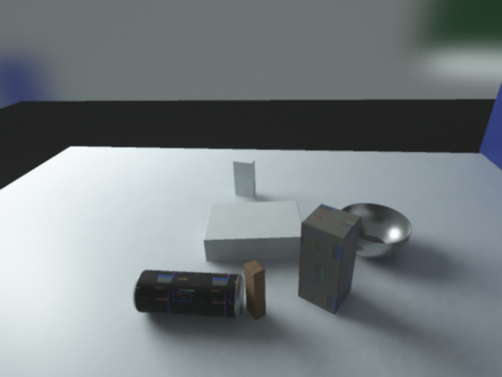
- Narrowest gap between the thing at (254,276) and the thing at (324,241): 5 centimeters
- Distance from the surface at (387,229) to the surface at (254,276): 28 centimeters
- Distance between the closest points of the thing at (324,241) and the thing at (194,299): 7 centimeters
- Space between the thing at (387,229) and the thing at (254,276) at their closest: 16 centimeters
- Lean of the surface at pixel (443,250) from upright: 90°
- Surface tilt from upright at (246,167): 0°
